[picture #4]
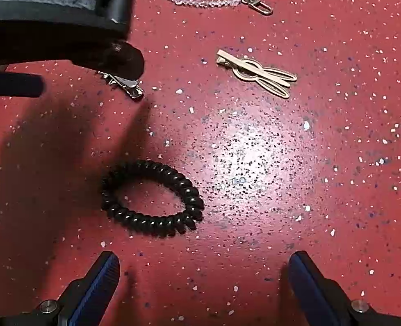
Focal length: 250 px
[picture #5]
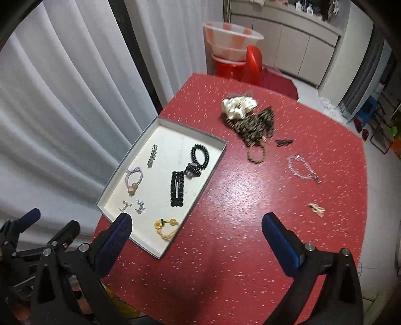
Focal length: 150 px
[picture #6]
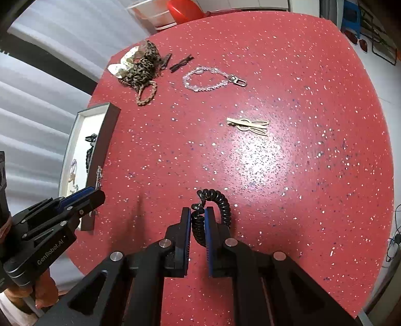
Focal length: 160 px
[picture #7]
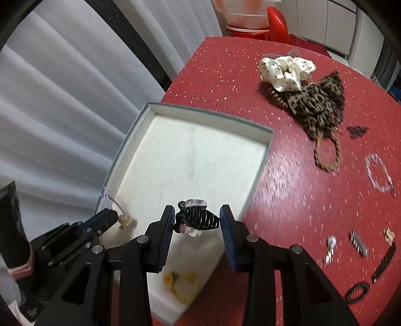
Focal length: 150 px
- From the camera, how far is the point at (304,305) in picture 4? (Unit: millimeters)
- around 88 mm
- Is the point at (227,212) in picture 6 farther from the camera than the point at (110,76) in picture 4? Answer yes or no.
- no
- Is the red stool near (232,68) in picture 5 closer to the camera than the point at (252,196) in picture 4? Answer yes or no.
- no
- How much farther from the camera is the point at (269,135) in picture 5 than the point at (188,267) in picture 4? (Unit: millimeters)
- 239 mm
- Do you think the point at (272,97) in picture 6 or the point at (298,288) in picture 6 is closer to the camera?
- the point at (298,288) in picture 6
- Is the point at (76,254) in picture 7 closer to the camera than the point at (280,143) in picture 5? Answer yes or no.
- yes
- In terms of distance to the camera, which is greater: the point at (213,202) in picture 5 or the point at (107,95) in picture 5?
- the point at (107,95) in picture 5
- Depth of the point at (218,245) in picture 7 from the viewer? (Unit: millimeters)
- around 173 mm
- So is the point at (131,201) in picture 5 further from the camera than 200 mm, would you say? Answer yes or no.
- yes
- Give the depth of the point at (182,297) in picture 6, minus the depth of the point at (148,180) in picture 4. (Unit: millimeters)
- 26 mm
